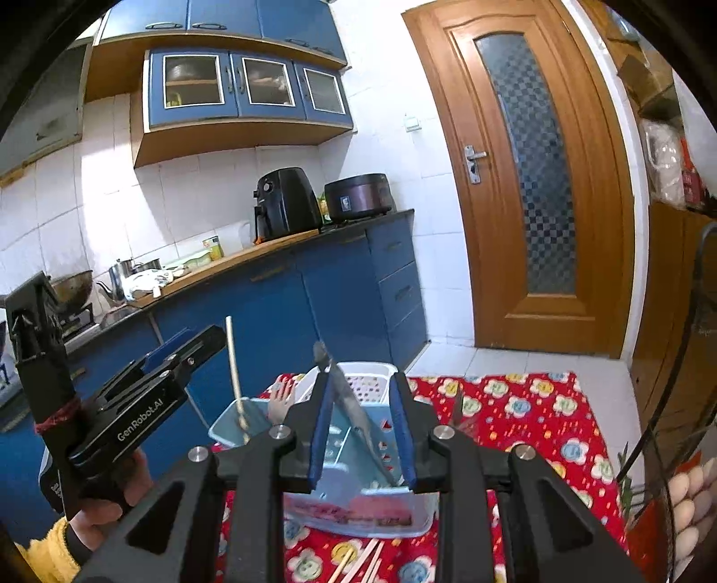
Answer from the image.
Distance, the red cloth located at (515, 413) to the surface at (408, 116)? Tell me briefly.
Looks like 138.5 centimetres.
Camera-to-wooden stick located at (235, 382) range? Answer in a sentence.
The depth is 26.3 centimetres.
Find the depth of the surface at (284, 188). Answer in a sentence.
I'd say 96.6 centimetres.
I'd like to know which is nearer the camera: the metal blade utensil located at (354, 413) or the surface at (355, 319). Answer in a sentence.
I'd say the metal blade utensil located at (354, 413).
